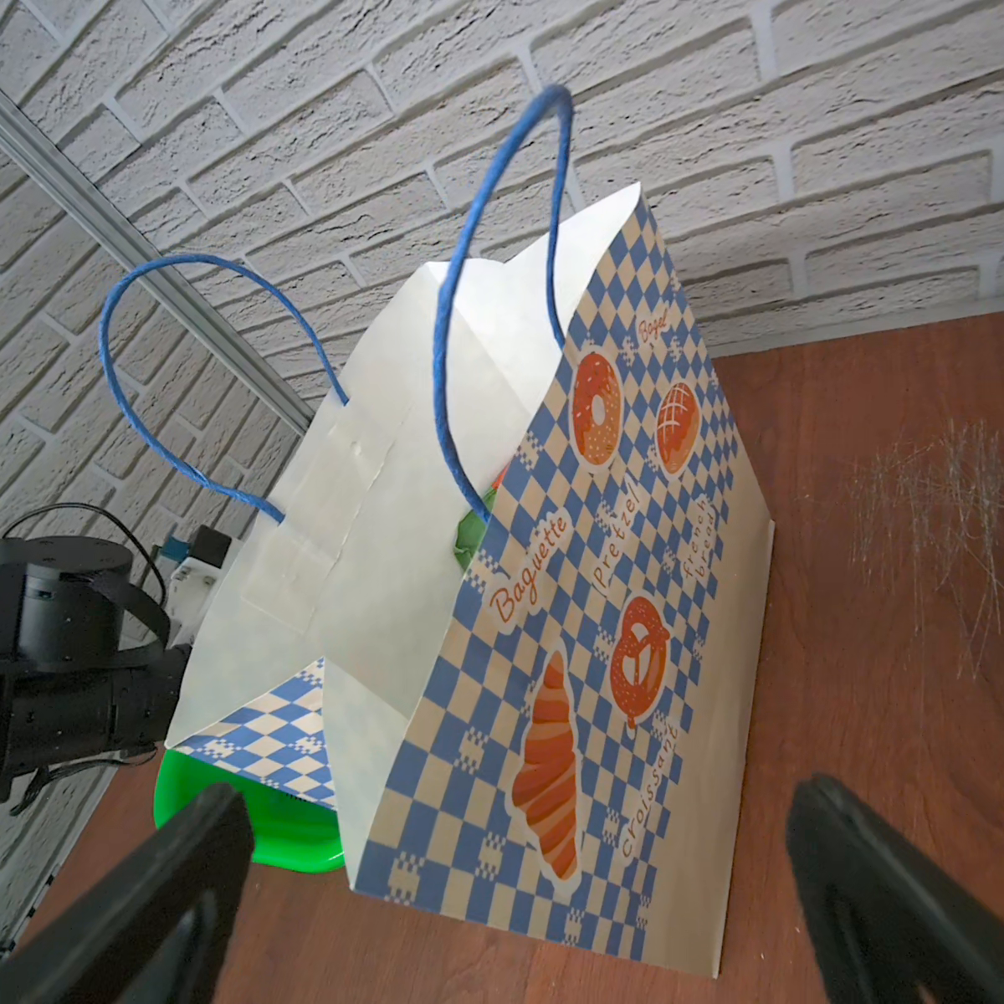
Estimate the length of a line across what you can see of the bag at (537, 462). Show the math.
Actual span ≈ 27.4 cm
Opposite edges: (428, 910), (602, 199)
Span in pixels = √((602 − 428)² + (910 − 199)²) = 732 px
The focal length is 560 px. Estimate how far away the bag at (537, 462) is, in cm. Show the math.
Depth = focal length × actual span / span in pixels = 560 × 27.4 / 732 = 21.0 cm
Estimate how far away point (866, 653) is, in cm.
36.1
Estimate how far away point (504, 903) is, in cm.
17.8
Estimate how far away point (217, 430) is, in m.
0.857
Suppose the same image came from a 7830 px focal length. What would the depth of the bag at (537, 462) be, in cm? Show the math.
Depth = focal length × actual span / span in pixels = 7830 × 27.4 / 732 = 293.1 cm
